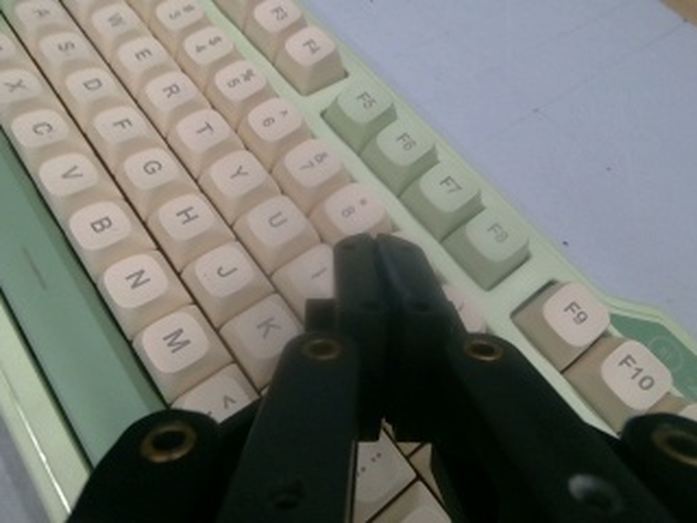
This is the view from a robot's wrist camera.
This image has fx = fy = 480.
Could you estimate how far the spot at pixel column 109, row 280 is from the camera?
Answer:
Its depth is about 112 mm.
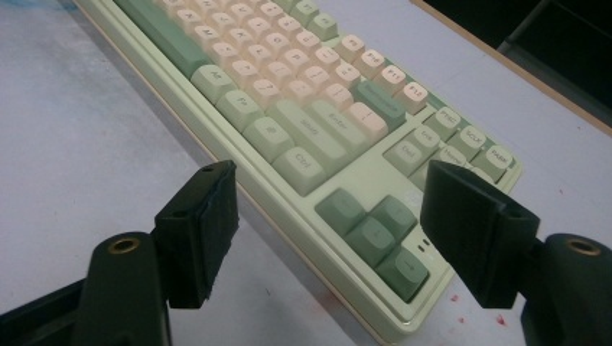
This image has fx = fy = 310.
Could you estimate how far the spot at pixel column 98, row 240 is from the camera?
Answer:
Its depth is about 131 mm.
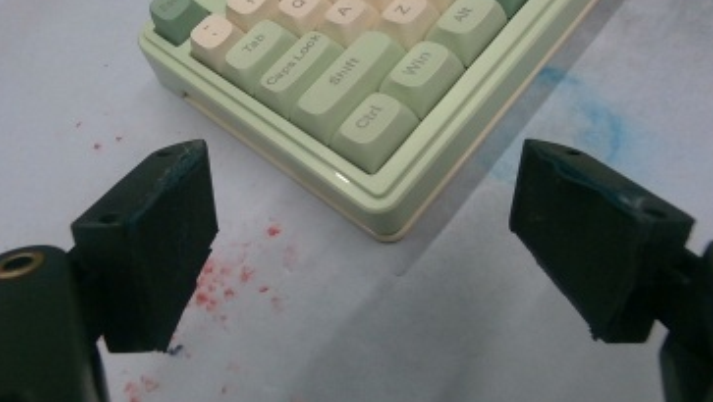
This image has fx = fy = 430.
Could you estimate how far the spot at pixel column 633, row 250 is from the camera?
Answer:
Its depth is about 73 mm.
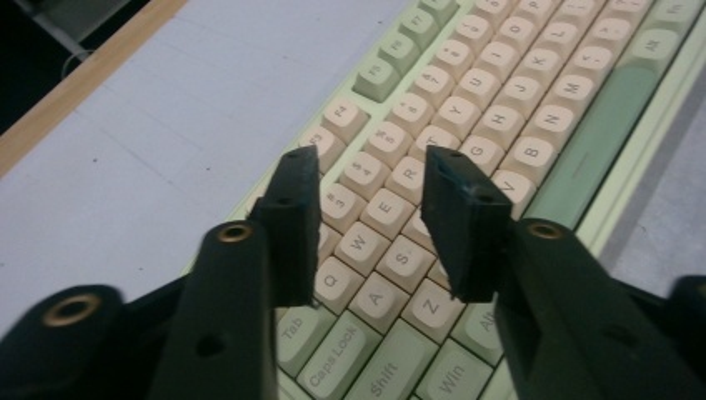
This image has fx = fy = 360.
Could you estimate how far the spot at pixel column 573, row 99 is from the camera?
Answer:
Its depth is about 154 mm.
